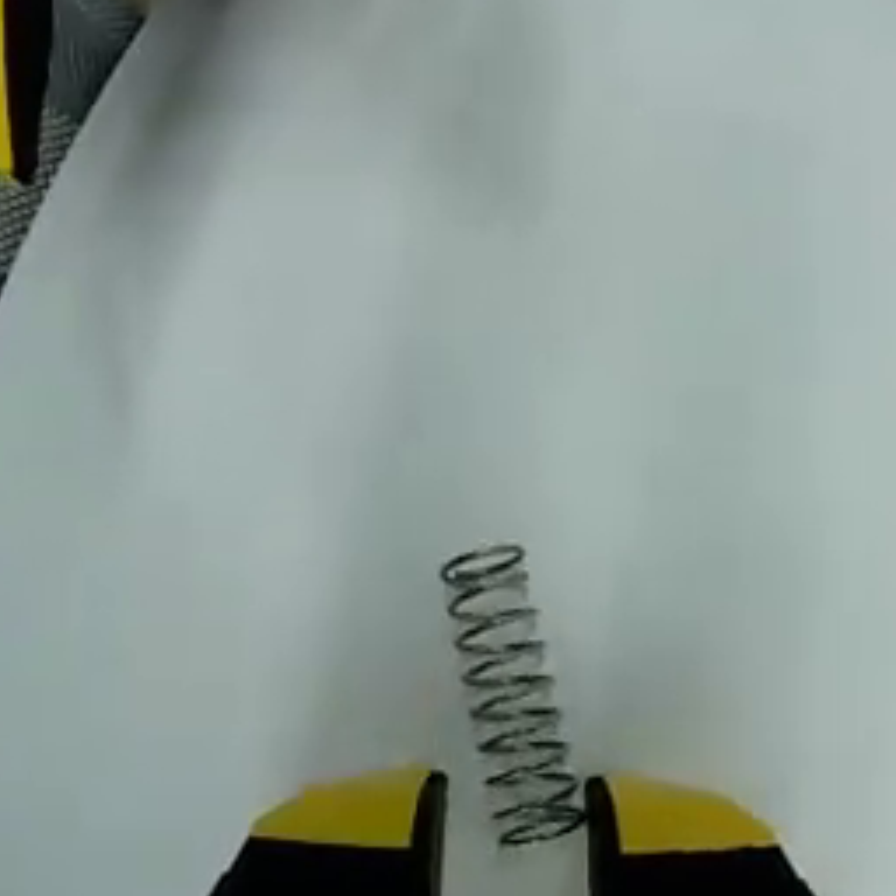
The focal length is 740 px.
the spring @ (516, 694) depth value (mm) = 130
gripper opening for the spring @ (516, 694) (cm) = 1.5
